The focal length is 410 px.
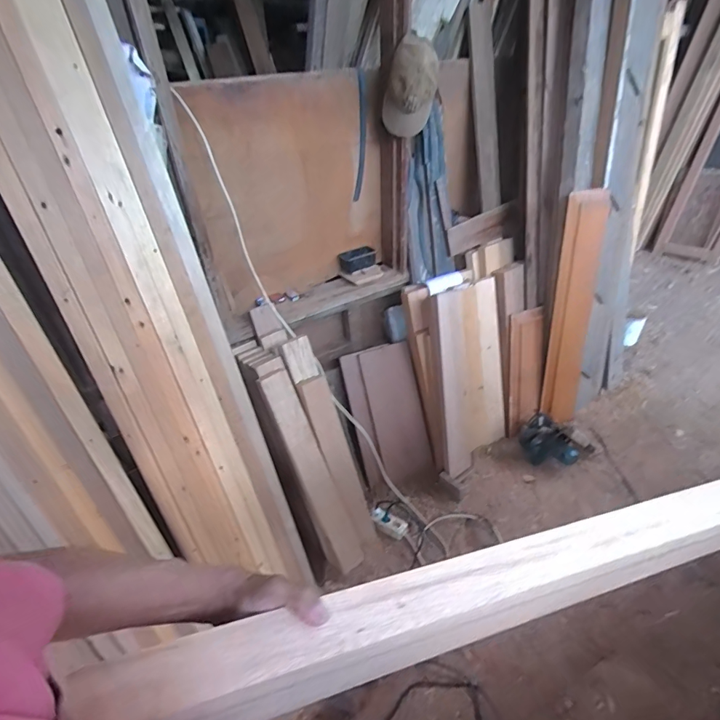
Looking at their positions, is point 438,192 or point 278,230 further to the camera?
point 438,192

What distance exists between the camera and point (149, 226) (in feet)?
2.89

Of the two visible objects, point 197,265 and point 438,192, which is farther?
point 438,192

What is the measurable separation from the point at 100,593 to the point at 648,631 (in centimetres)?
159.6

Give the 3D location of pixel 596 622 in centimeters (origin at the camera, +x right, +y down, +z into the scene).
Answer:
(75.3, 83.6, 131.4)

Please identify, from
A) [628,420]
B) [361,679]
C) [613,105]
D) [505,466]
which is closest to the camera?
[361,679]

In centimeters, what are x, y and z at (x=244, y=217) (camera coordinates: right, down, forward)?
(-38.9, -47.9, 138.9)

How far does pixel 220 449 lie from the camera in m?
1.08

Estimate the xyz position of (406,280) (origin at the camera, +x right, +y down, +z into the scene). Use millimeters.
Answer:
(192, -331, 1714)

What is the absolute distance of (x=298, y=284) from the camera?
64.10 inches

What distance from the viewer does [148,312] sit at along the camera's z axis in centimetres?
92.4

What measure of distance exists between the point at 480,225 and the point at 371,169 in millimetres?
501

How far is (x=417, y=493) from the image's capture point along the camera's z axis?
1.71m

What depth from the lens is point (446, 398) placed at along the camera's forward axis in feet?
5.58

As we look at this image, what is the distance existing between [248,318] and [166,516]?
679 mm

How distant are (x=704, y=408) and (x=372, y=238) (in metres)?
1.88

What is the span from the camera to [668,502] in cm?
56.9

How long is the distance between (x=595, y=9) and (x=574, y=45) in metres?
0.10

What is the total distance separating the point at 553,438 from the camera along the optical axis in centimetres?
170.6

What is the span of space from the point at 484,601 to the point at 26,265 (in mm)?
1057

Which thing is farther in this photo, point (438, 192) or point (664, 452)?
point (664, 452)

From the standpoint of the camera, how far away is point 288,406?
50.59 inches

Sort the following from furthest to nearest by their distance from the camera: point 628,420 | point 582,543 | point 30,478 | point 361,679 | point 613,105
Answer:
point 628,420, point 613,105, point 30,478, point 582,543, point 361,679
